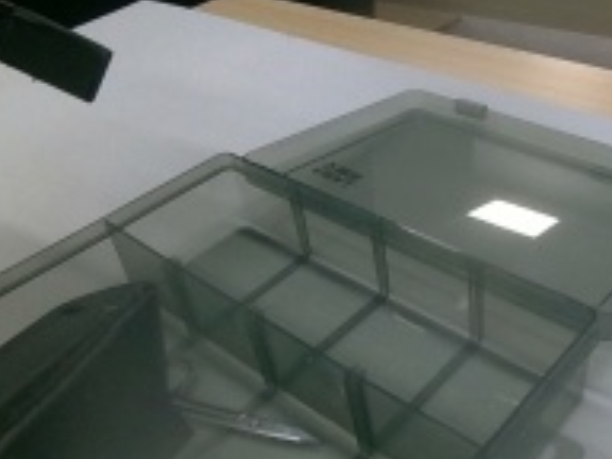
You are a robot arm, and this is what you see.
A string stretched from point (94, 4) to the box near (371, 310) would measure 0.89m.
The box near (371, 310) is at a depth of 0.29m.
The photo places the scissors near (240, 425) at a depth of 0.26m.
